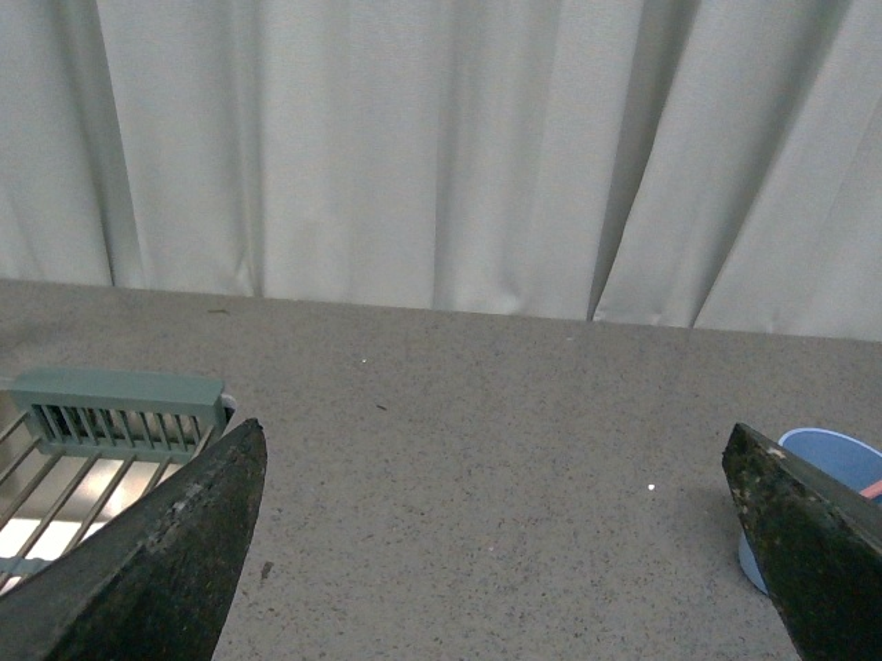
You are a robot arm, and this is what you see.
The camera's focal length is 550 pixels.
- Robot, how far forward along the gripper's axis is the blue cup @ (x=841, y=455) from your fingertips? In m, please. Return JSON.
- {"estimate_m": 0.209}
- In the camera on the hand, the blue cup @ (x=841, y=455) is how much up or down from the gripper center line? In m, please. Return JSON. Positive means down.
- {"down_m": 0.193}
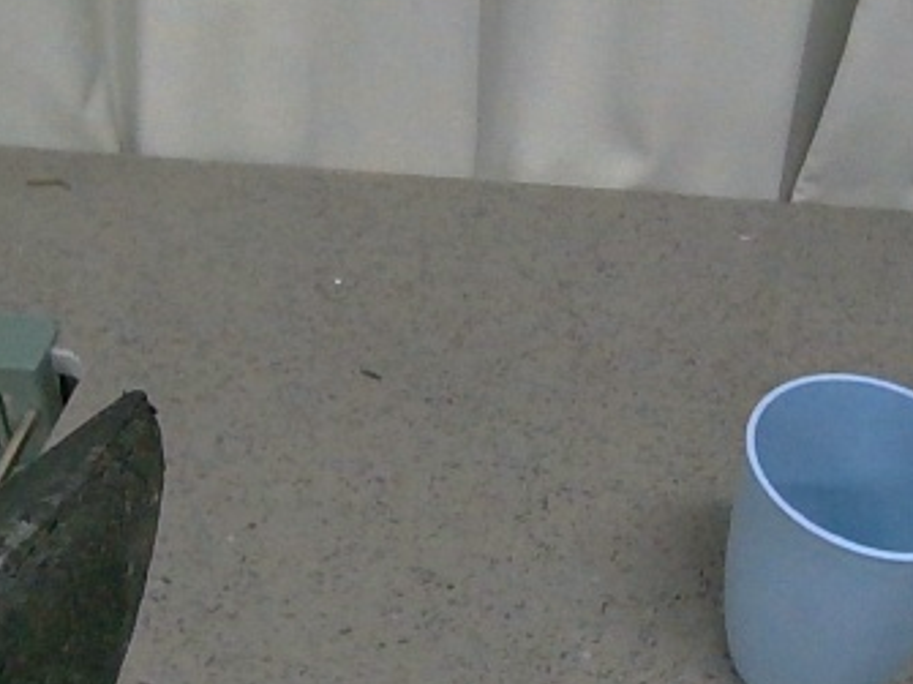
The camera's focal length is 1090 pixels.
- Robot, how far forward along the gripper's axis is the blue cup @ (x=868, y=505) from your fingertips? In m, please. Return JSON.
- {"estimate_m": 0.206}
- In the camera on the hand, the blue cup @ (x=868, y=505) is how much up or down from the gripper center line? In m, please. Return JSON. Use signs: + is down.
- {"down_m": 0.208}
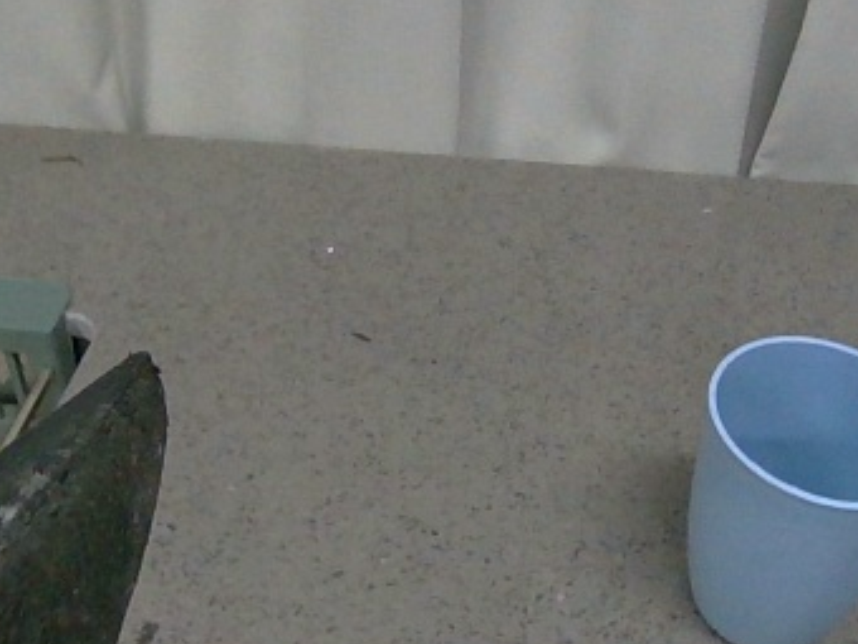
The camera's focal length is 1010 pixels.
- Robot, how far forward along the gripper's axis is the blue cup @ (x=818, y=468) from your fingertips? In m, please. Return JSON.
- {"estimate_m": 0.205}
- In the camera on the hand, the blue cup @ (x=818, y=468) is how much up or down from the gripper center line? In m, please. Return JSON. Use signs: + is down.
- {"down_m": 0.213}
